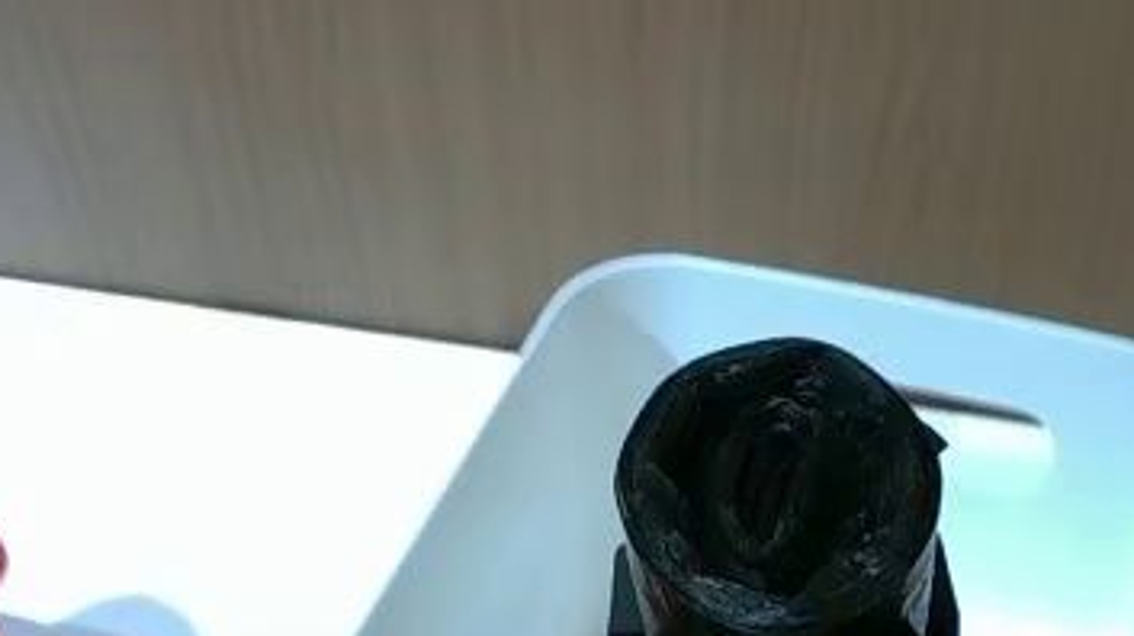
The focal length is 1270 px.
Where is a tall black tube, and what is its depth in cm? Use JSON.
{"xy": [779, 477], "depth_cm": 13.9}
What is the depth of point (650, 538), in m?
0.133
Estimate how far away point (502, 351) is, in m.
0.483
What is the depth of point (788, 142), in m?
0.404
